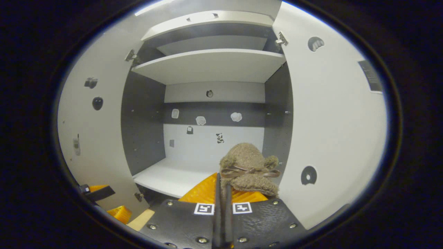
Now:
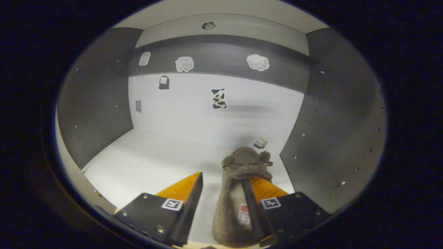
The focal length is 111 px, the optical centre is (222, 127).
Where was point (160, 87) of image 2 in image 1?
[187, 132]
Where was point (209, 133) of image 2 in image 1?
[217, 156]
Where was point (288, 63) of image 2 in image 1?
[252, 113]
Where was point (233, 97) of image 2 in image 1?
[226, 136]
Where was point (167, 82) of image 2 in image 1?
[191, 130]
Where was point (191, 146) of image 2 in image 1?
[207, 165]
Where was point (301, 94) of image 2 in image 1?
[262, 128]
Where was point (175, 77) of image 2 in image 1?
[196, 127]
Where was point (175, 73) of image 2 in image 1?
[196, 125]
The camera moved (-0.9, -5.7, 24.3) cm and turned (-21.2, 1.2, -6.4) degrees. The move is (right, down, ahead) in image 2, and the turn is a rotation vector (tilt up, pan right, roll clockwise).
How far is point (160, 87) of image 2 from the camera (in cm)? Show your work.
In image 1: (187, 132)
Lens distortion: too large to triangulate
Depth by eye ≈ 23.3 cm
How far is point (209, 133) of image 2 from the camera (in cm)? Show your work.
In image 1: (217, 156)
Lens distortion: too large to triangulate
Depth by eye ≈ 28.3 cm
